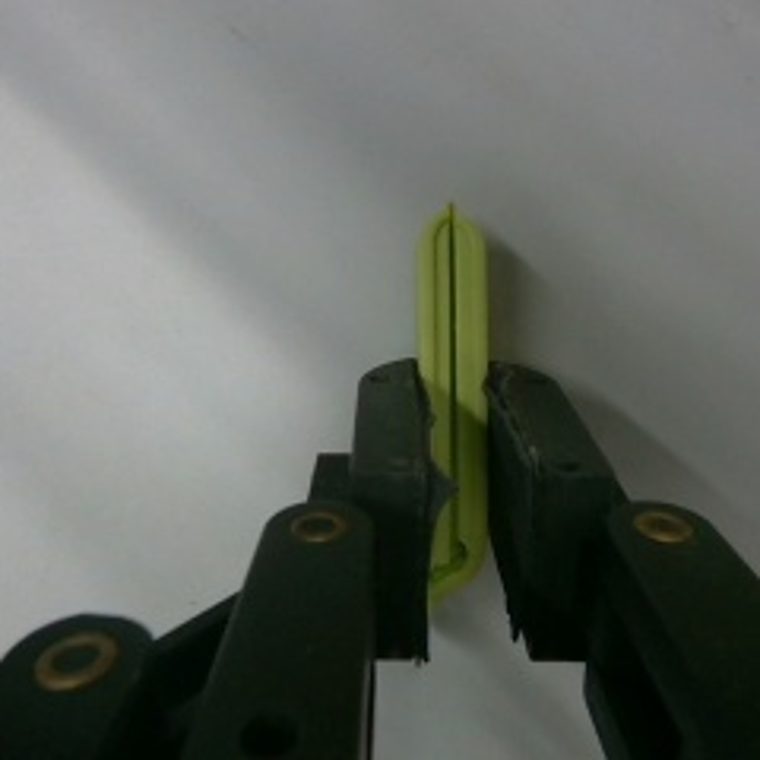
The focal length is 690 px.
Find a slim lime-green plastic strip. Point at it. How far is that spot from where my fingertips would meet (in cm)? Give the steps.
Where the fingertips would meet: at (449, 419), depth ≈ 11.2 cm
Slim lime-green plastic strip: at (454, 289), depth ≈ 9.0 cm
Ahead = object depth − fingertip depth = 9.0 − 11.2 = -2.2 cm
Right of the fingertips ≈ -0.1 cm
Down from the fingertips ≈ -1.8 cm
Distance = √(ahead² + right² + down²) = √((-2.2)² + (-0.1)² + (-1.8)²) = 2.8 cm
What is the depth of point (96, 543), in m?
0.12
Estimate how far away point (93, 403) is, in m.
0.12
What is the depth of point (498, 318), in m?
0.12
